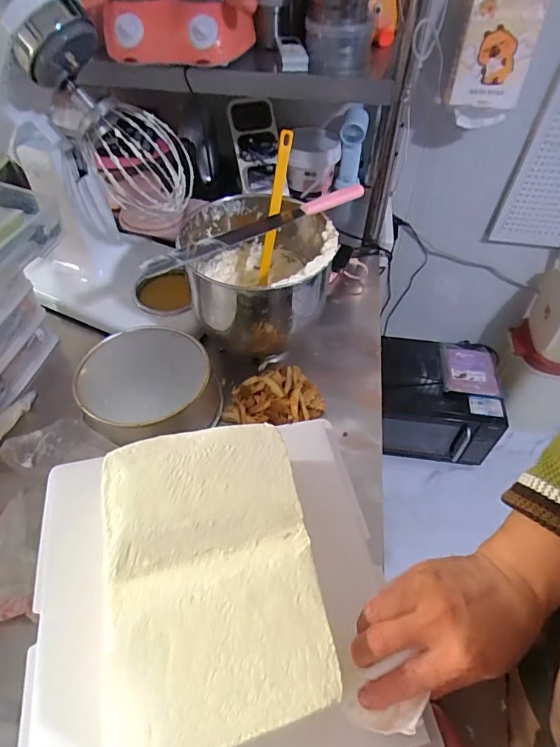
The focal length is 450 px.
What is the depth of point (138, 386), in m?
0.611
